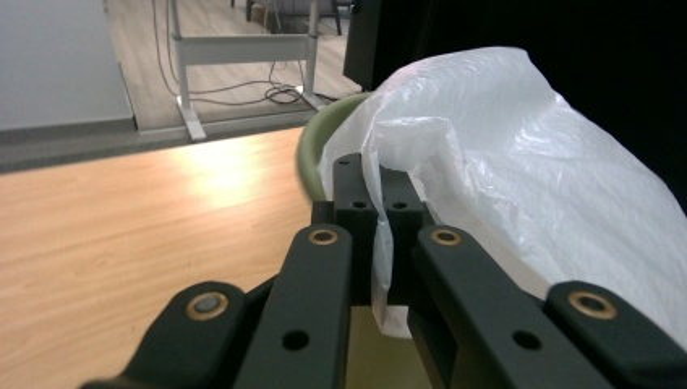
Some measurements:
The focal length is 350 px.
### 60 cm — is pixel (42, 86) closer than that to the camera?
No

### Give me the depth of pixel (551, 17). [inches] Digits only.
47.5

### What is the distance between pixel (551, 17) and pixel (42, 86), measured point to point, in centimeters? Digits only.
195.3

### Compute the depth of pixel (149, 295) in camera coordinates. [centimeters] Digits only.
33.4

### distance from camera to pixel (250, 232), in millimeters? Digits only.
417

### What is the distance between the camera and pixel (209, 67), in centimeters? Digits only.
246.0

